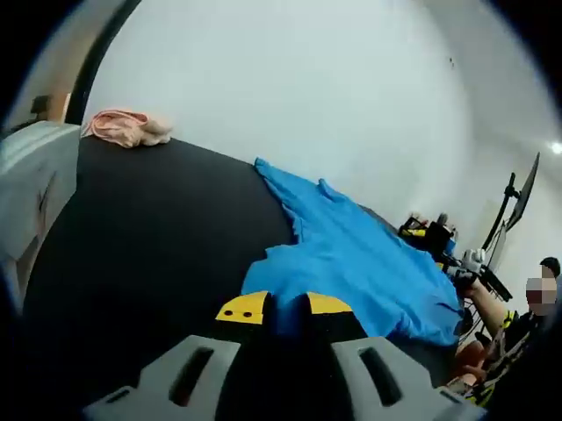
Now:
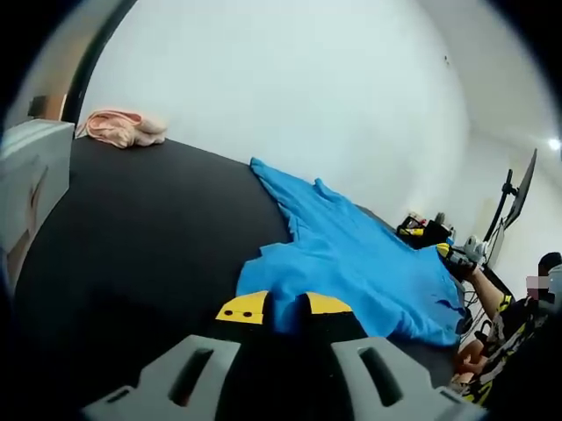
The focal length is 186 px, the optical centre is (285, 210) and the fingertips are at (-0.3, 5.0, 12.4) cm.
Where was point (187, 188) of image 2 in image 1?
[193, 190]
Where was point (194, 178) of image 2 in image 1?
[200, 180]
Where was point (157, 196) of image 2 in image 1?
[164, 199]
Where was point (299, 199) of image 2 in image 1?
[302, 200]
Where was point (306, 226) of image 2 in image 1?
[310, 227]
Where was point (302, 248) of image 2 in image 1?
[306, 250]
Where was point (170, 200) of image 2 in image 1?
[177, 203]
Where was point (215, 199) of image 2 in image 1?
[222, 202]
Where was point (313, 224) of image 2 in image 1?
[317, 225]
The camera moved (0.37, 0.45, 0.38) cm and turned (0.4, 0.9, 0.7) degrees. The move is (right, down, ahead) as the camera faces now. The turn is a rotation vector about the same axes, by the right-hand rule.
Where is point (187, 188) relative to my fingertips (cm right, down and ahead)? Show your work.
Match in image 1: (193, 190)
Lens distortion: small
Corrected for the turn = (193, 190) rotated by (-0.4, -0.9, -0.7) degrees = (189, 192)
Disparity in y = 192 - 188 = 4 px, too small to triangulate
Estimated depth ≈ 22.7 cm
Right of the camera ≈ -13.3 cm
Down from the camera ≈ -3.1 cm
From the fingertips = (right, down, depth) - fingertips = (-13.3, -3.1, 22.7) - (-0.3, 5.0, 12.4) = (-13.0, -8.1, 10.3) cm
Would the fingertips close on that exact spot? no
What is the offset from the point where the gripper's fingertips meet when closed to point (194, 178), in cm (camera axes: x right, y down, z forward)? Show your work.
Match in image 1: (200, 180)
Lens distortion: small
Corrected for the turn = (200, 180) rotated by (-0.4, -0.9, -0.7) degrees = (196, 182)
Disparity in y = 182 - 178 = 4 px, too small to triangulate
Estimated depth ≈ 26.9 cm
Right of the camera ≈ -14.4 cm
Down from the camera ≈ -5.2 cm
From the fingertips = (right, down, depth) - fingertips = (-14.4, -5.2, 26.9) - (-0.3, 5.0, 12.4) = (-14.1, -10.2, 14.5) cm
Would the fingertips close on that exact spot? no
